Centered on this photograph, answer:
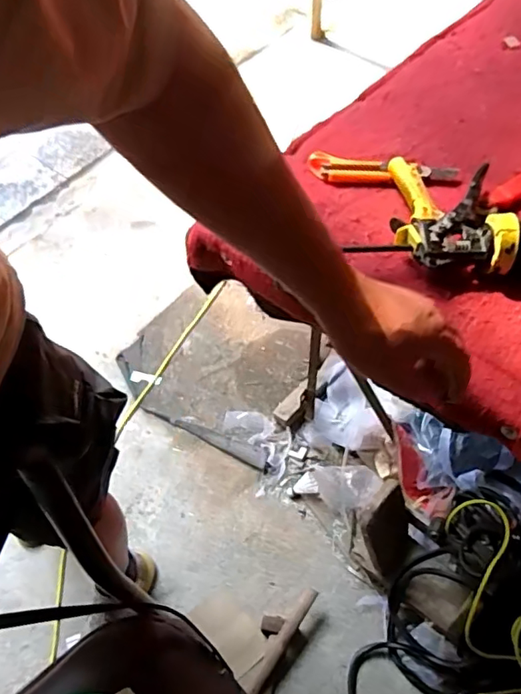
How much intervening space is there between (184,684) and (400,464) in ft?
2.55

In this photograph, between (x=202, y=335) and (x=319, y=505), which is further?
(x=202, y=335)

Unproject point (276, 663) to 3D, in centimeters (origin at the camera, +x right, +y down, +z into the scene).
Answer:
(3.5, 69.7, 105.7)

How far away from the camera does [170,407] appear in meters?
1.50

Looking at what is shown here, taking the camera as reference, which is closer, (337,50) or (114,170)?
(114,170)

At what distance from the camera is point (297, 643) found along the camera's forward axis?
1.09 meters

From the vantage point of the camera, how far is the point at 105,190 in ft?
6.84

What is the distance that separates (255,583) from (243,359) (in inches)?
26.04

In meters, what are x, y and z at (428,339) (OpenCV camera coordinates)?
(0.146, -0.002, 0.463)

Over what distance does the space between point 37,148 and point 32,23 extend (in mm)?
2307

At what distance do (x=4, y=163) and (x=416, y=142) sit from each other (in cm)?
193.8

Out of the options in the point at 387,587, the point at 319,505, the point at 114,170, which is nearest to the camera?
the point at 387,587

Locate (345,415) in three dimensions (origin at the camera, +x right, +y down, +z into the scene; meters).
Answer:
(0.231, 0.195, 1.413)

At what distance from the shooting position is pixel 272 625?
1.09 m

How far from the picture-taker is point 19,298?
1.834 ft

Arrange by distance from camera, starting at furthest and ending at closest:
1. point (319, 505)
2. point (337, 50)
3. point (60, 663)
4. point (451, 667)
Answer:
point (337, 50)
point (319, 505)
point (451, 667)
point (60, 663)

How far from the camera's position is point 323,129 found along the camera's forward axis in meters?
0.83

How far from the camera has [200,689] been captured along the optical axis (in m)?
0.68

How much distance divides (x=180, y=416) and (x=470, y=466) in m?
0.77

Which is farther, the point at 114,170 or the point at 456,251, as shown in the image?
the point at 114,170

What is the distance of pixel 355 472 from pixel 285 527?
22.8 cm

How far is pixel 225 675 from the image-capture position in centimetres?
70.1

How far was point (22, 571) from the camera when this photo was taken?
1.23 m
